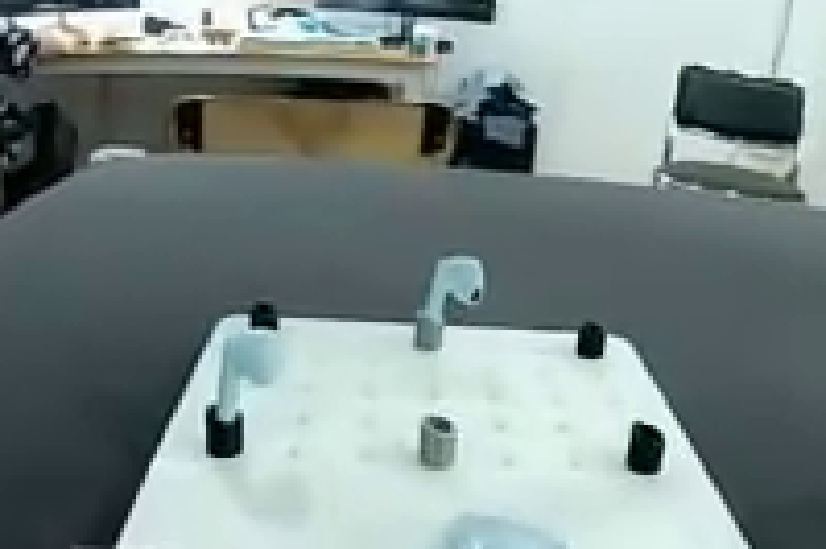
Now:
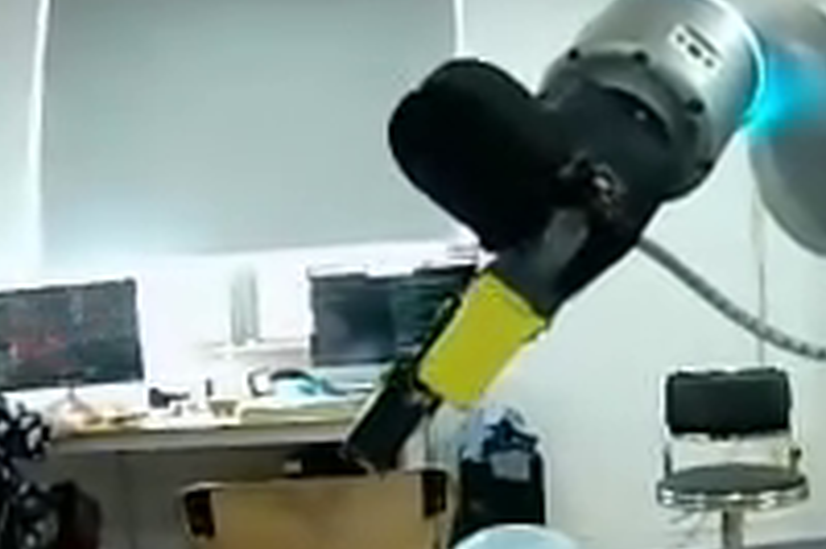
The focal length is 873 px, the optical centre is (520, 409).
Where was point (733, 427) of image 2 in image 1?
[741, 130]
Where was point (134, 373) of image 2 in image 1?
[130, 1]
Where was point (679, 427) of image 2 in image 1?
[686, 119]
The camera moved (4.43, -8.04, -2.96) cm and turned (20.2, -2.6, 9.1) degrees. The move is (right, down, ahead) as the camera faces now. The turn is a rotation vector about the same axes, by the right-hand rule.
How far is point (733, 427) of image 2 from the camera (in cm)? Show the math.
In image 1: (741, 130)
Lens distortion: too large to triangulate
Estimated depth ≈ 211.7 cm
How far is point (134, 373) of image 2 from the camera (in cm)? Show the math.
In image 1: (130, 1)
Lens distortion: too large to triangulate
Estimated depth ≈ 257.5 cm
